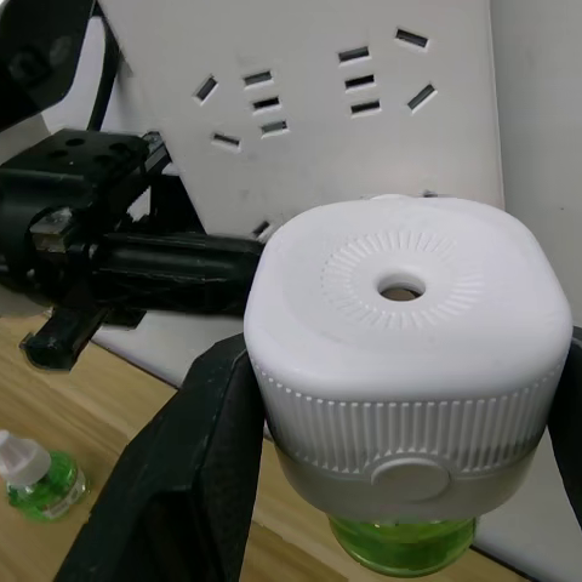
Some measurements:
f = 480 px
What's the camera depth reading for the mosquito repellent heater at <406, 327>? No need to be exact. Approximately 76 mm.
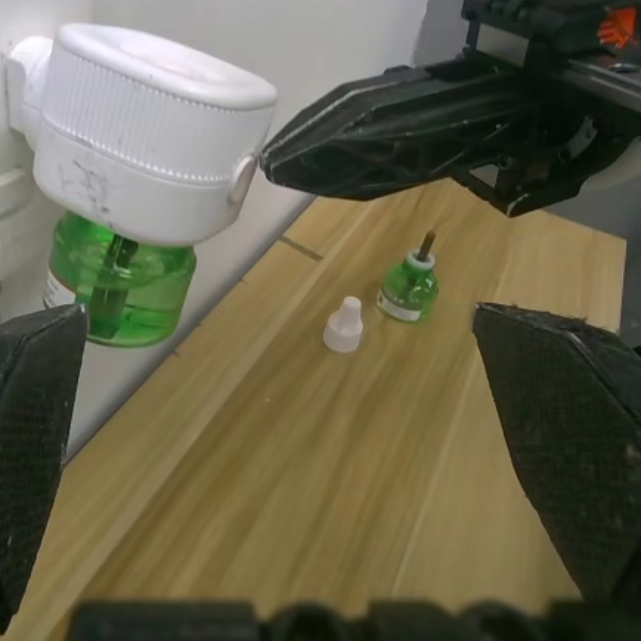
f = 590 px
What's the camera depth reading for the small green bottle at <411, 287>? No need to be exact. Approximately 444 mm.
